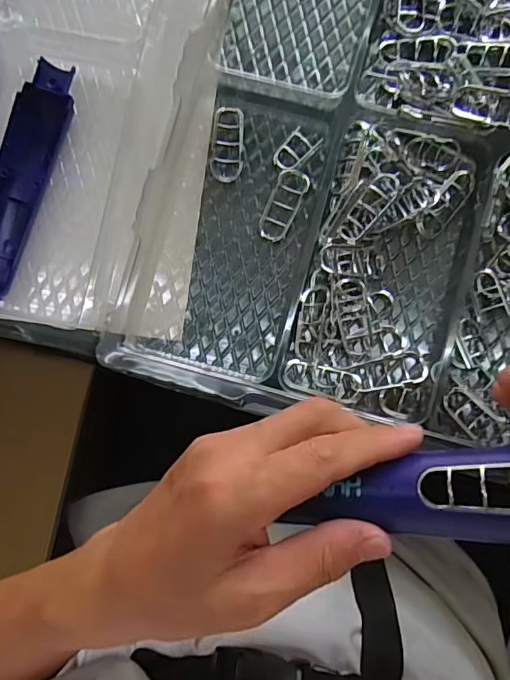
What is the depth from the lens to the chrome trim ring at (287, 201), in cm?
34.2
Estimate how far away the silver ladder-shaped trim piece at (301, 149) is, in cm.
34.5
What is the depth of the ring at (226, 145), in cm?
34.6
